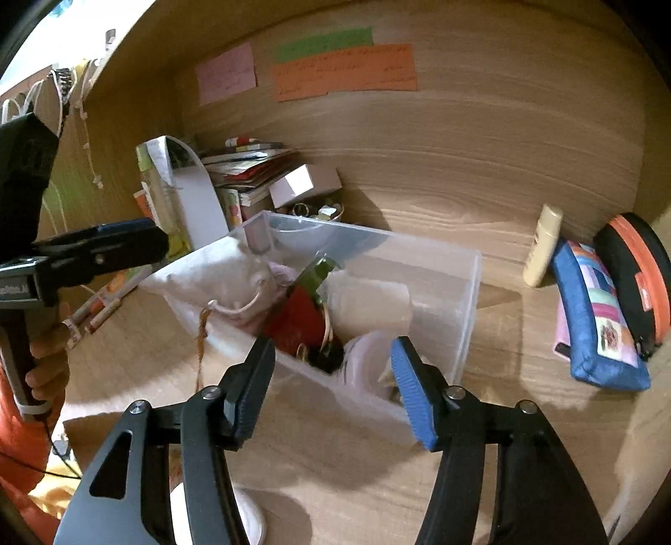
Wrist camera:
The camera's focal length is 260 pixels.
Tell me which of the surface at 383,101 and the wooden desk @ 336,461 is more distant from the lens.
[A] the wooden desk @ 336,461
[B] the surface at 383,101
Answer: B
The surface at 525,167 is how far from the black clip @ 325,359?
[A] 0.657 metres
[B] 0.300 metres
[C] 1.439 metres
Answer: B
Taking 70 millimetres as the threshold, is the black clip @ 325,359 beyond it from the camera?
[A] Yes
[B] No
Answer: A
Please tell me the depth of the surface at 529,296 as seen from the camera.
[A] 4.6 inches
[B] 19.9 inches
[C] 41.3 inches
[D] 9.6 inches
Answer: D
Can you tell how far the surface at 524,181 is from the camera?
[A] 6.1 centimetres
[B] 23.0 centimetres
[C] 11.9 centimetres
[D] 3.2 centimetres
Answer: B
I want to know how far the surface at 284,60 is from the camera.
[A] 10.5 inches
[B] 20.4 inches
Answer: A
